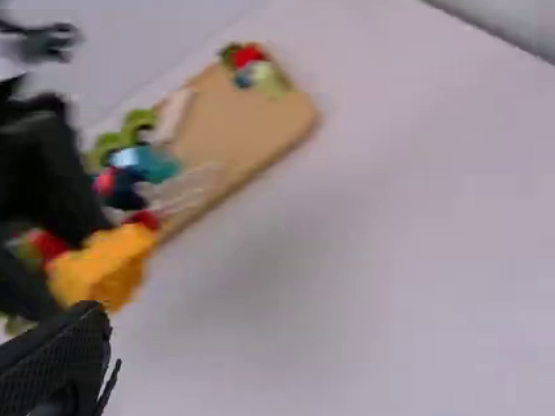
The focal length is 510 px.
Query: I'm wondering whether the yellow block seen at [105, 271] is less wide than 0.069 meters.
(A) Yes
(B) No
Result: A
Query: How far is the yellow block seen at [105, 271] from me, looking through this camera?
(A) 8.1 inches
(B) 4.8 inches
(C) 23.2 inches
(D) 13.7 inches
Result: A
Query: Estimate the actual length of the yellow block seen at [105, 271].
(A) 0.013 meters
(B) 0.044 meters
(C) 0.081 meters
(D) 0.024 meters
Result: B
